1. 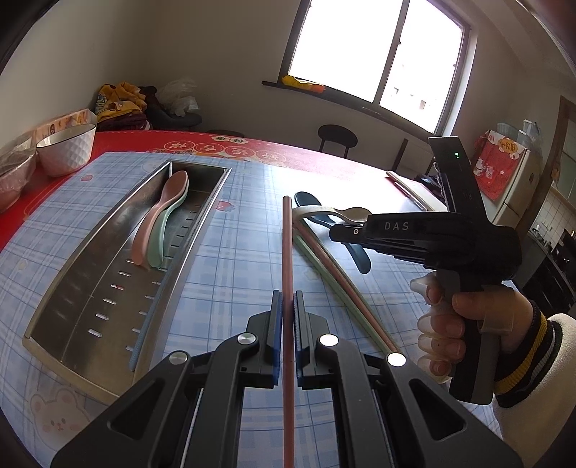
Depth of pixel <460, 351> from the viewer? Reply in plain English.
Pixel <460, 351> appears at a camera distance of 4.2 inches.
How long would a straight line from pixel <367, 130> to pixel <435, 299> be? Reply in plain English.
The segment joining pixel <367, 130> and pixel <435, 299> has a length of 56.0 inches.
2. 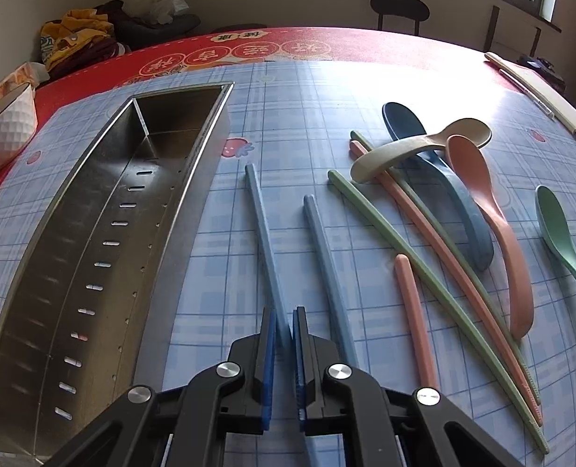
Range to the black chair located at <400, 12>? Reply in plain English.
The black chair located at <400, 12> is at a depth of 33.0 inches.
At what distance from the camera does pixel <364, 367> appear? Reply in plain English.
From the look of it, pixel <364, 367> is 4.6 inches from the camera.
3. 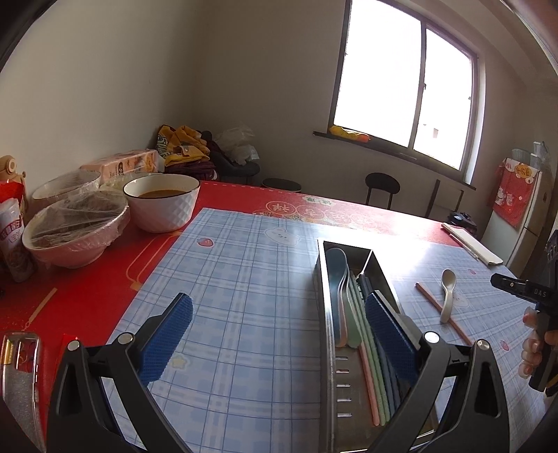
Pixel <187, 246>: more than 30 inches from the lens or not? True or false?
false
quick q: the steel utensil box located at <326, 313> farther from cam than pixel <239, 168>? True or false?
false
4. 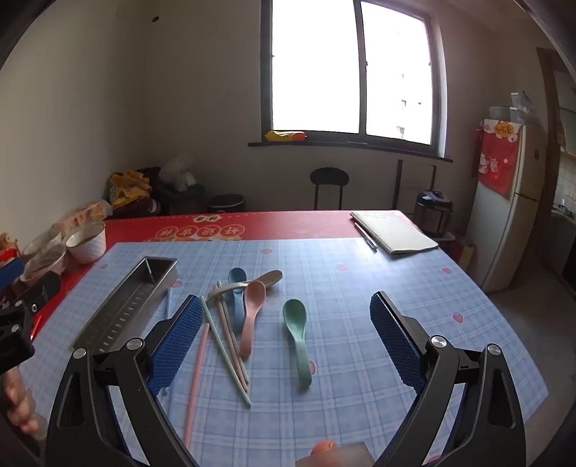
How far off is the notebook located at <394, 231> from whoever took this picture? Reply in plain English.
The notebook located at <394, 231> sits 23.4 inches from the camera.
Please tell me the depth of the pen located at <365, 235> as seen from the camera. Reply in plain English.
From the viewpoint of this photo, the pen located at <365, 235> is 22.8 inches away.
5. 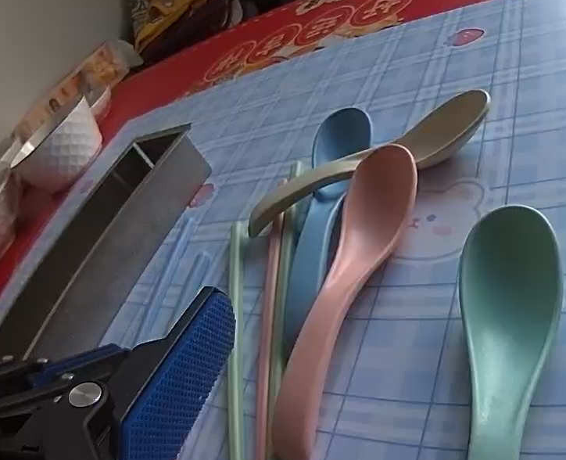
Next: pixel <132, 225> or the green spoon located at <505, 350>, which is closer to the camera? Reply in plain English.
Comparing how far pixel <132, 225> and the green spoon located at <505, 350> are from the camera, the nearer is the green spoon located at <505, 350>.
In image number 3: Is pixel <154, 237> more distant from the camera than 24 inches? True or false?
false
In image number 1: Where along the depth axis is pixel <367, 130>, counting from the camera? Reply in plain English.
Looking through the camera, pixel <367, 130> is about 49.8 inches away.
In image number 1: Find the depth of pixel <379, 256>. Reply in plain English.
In camera coordinates, pixel <379, 256> has a depth of 10.7 inches.
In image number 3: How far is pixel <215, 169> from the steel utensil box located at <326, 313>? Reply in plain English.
In the real scene, pixel <215, 169> and the steel utensil box located at <326, 313> are separated by 37.0 inches, point to point.
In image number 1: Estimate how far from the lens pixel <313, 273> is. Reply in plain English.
The estimated depth of pixel <313, 273> from the camera is 8.6 inches.
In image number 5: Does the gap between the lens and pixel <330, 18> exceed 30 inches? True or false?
false
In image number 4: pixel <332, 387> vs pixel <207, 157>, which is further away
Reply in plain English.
Comparing how far pixel <332, 387> and pixel <207, 157> are from the camera, the farther is pixel <207, 157>.
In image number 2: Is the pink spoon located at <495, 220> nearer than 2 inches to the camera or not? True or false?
false
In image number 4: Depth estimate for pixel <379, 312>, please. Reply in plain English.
The range from the camera to pixel <379, 312> is 3.7 inches.
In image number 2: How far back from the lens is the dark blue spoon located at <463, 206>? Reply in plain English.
The distance between the camera and the dark blue spoon located at <463, 206> comes out to 5.8 inches.
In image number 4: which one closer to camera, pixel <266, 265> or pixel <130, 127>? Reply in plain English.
Of pixel <266, 265> and pixel <130, 127>, the camera is closer to pixel <266, 265>.
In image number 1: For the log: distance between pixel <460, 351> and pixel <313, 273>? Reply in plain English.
A string stretched from pixel <460, 351> to pixel <313, 273> would measure 6.2 inches.
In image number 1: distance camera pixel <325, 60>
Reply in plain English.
The distance between the camera and pixel <325, 60> comes out to 41.9 inches.
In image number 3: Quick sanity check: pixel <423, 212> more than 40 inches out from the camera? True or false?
true
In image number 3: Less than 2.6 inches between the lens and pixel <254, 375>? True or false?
false
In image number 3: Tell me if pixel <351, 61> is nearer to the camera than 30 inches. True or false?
false
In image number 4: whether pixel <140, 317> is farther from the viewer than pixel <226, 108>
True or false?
false
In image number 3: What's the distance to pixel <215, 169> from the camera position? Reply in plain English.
Looking through the camera, pixel <215, 169> is about 38.4 inches away.
